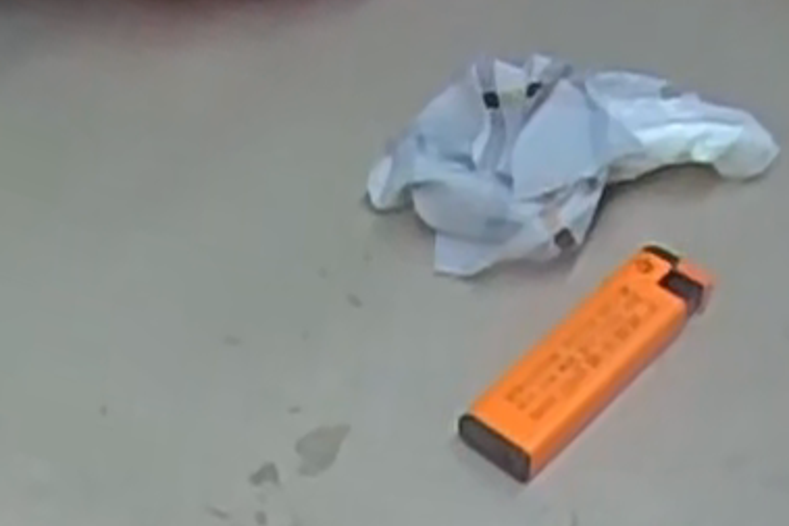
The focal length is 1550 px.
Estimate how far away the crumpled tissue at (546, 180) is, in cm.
43.0
